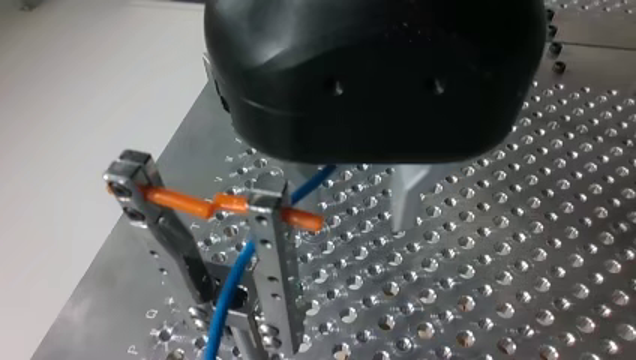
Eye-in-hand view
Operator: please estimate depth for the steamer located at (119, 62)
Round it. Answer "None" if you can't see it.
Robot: None
Operator: Estimate the camera's range to pixel (132, 332). Round it.
Robot: 0.24m
Operator: What's farther from the viewpoint: the clip post located at (273, 263) or pixel (161, 135)? Answer "None" if you can't see it.
Robot: pixel (161, 135)
